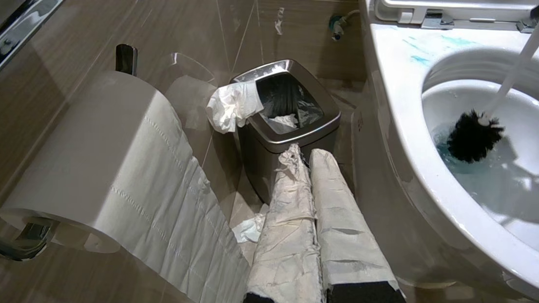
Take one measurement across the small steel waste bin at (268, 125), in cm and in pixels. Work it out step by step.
Physical size ≈ 21.7 cm
Edge pixels: (241, 149), (320, 83)
Apparent size = √((320 - 241)² + (149 - 83)²) = 103 px
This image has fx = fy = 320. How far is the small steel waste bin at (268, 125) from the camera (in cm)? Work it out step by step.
Distance = focal length × physical size / apparent size = 320 × 21.7 / 103 = 67.4 cm
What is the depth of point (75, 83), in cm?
26.2
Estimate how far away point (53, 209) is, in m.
0.162
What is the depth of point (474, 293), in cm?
70.5
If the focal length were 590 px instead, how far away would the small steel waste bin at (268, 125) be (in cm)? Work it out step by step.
Distance = focal length × physical size / apparent size = 590 × 21.7 / 103 = 124.3 cm
